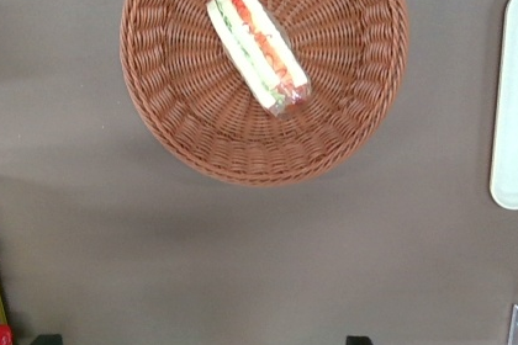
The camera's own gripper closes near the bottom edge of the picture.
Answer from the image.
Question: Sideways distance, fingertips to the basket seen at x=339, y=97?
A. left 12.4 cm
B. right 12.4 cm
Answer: B

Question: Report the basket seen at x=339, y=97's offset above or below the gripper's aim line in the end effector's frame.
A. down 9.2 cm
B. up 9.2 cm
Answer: B

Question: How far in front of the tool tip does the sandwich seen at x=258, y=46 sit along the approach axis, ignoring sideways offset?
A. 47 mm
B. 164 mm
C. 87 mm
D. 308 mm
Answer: D

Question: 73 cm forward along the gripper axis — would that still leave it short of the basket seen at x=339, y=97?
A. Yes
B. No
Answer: B

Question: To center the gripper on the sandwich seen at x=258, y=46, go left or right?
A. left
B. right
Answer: B

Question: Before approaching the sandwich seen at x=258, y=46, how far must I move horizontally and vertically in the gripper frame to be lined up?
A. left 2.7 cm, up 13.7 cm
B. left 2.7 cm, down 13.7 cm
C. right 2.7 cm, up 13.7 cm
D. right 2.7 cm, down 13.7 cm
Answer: C

